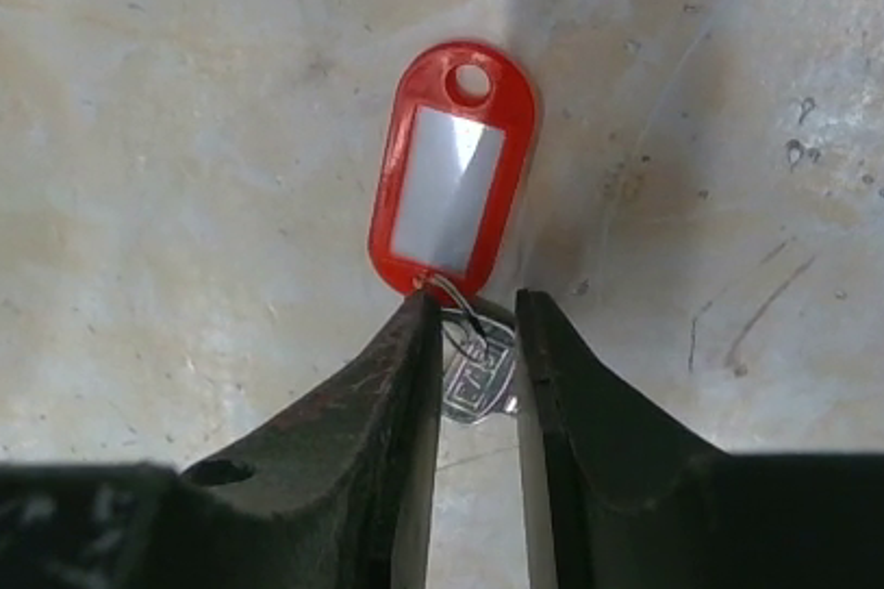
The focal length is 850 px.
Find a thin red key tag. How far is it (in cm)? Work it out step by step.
Pixel: (463, 122)
Edge pixels: (384, 155), (518, 185)
Apparent size = √((518 − 384)² + (185 − 155)²) = 137 px
True size ≈ 2.2 cm
Depth = focal length × true size / apparent size = 850 × 2.2 / 137 = 13.6 cm
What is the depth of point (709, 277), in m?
0.141
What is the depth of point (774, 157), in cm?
12.9
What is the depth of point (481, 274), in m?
0.145
